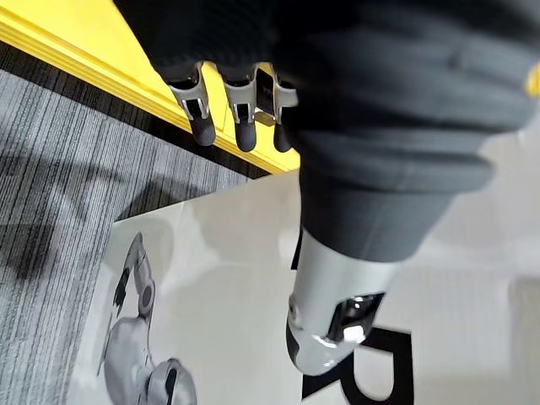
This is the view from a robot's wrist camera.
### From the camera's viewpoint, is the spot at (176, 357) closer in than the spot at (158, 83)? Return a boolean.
True

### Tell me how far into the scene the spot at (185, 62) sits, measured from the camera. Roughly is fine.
8 cm.

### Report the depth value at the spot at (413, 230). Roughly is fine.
7 cm.

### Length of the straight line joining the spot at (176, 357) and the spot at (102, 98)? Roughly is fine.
57 cm.

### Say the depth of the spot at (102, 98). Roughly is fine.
55 cm.

